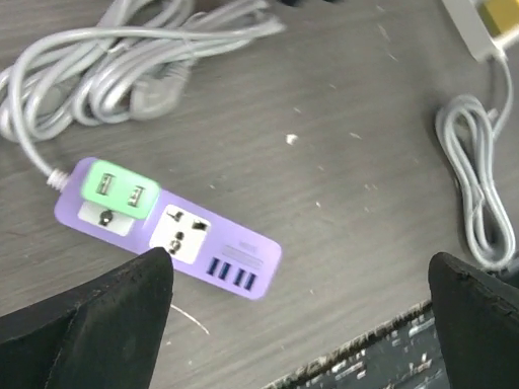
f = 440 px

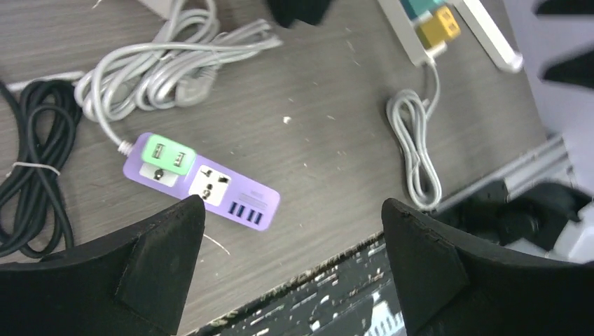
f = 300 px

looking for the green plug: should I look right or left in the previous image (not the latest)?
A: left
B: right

A

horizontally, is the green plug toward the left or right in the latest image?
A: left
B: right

A

